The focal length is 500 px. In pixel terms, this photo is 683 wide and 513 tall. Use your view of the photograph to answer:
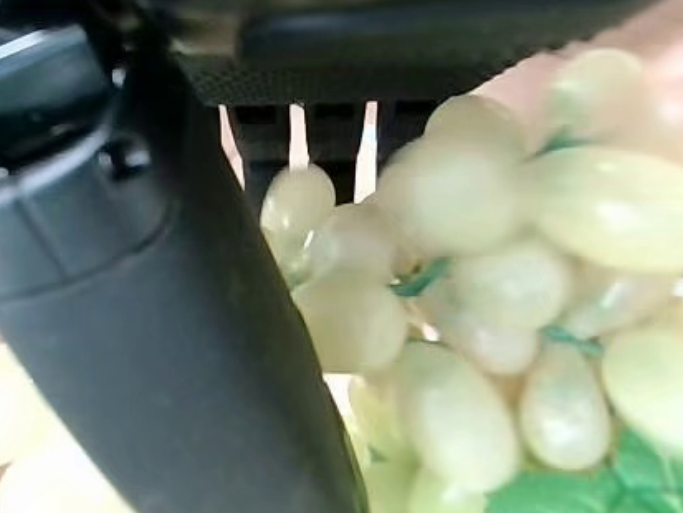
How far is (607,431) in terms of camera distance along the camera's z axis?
0.105 m

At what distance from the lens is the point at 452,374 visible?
0.338 feet

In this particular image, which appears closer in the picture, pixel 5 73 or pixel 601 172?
pixel 5 73

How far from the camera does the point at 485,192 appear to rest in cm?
9.2

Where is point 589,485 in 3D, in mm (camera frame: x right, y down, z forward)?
(47, 44, 105)

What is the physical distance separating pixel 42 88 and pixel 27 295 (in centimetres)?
2.1

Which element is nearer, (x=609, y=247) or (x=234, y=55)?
(x=234, y=55)

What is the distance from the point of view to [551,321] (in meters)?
0.104

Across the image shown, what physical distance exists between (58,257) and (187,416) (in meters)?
0.025

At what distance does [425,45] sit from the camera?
0.060m

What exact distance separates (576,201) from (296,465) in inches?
2.70

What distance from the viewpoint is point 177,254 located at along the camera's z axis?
0.050 metres

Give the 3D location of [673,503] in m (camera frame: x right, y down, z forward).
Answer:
(0.060, 0.045, 0.101)

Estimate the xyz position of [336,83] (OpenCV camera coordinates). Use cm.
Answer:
(-0.1, -2.5, 7.1)

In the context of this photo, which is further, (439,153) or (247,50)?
(439,153)

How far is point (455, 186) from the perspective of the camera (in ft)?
0.303

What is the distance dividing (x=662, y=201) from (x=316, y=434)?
0.074m

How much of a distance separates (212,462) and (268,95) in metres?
0.053

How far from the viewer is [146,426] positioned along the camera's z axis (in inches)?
2.29

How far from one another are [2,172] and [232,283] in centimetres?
2.6

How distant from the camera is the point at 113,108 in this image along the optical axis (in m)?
0.045
